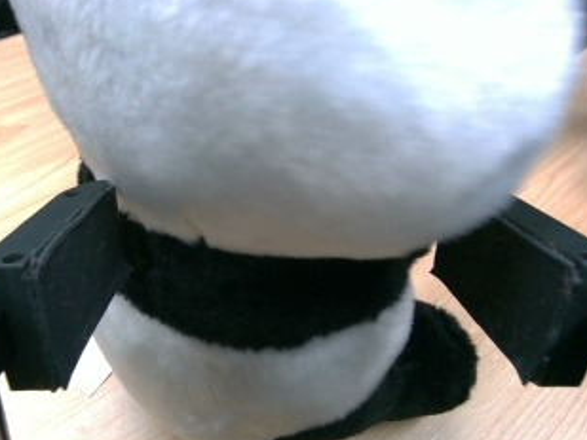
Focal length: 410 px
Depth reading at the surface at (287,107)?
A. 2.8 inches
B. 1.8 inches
A. 2.8 inches
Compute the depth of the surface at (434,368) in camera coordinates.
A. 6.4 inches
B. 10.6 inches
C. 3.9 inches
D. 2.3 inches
A. 6.4 inches
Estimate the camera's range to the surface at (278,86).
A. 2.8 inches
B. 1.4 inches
A. 2.8 inches
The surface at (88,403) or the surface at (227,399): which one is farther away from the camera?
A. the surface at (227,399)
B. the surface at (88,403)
B. the surface at (88,403)
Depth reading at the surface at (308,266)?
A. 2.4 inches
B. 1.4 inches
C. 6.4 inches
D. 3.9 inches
D. 3.9 inches
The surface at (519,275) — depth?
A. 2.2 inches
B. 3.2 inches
B. 3.2 inches
